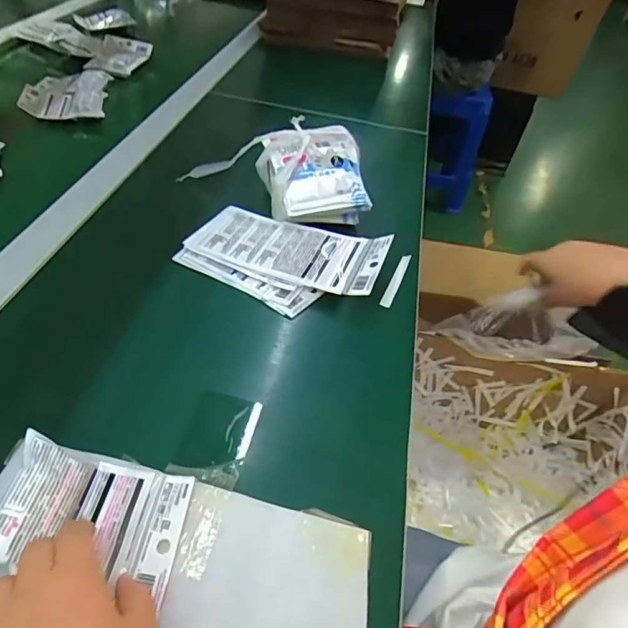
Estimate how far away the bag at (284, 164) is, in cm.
61.0
